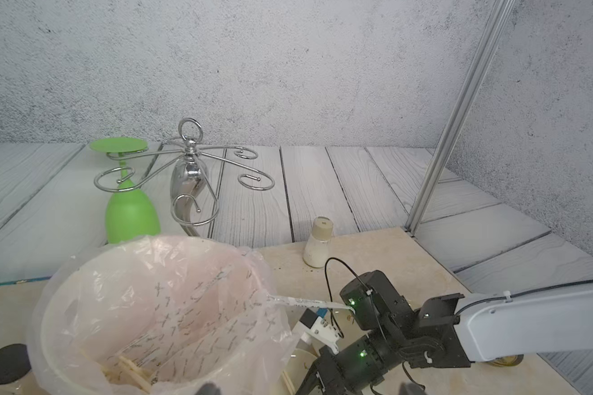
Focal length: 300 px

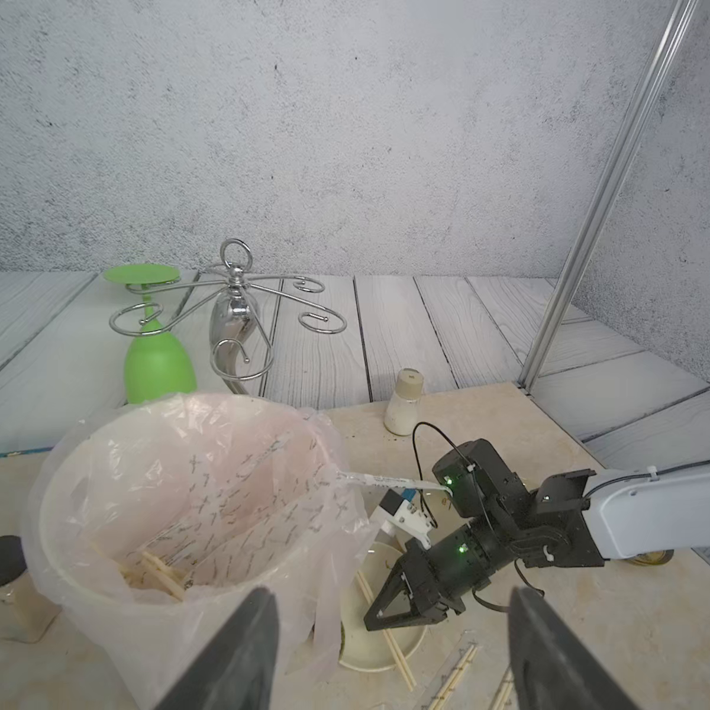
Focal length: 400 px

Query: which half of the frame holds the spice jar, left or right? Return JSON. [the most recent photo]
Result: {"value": "left"}
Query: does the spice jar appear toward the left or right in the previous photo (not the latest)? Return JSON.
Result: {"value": "left"}
